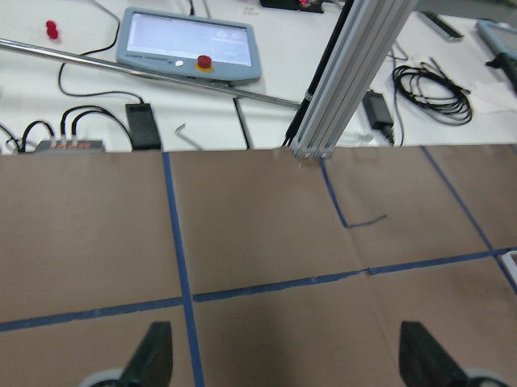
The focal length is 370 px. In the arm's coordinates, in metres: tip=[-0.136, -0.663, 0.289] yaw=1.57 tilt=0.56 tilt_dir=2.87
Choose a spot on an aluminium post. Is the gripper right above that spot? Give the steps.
Aluminium post: at (338, 80)
Where the gripper would land: (233, 352)
Offset right in the picture ≈ 0.123 m
Offset up in the picture ≈ 0.319 m
Picture right, in the arm's axes = (cos(yaw), sin(yaw)) = (cos(1.57), sin(1.57)) = (0.001, 1.000)
Picture up, in the arm's axes = (-sin(yaw), cos(yaw)) = (-1.000, 0.001)
Move = offset right × picture right + offset up × picture up = 0.123 × (0.001, 1.000) + 0.319 × (-1.000, 0.001) = (-0.319, 0.123) m
New position = tip + move = (-0.136, -0.663) + (-0.319, 0.123) = (-0.455, -0.540) m
Length of the move = √((-0.319)² + 0.123²) = 0.342 m
Lined up (within 0.02 m)? 0.342 ≥ 0.02, so no
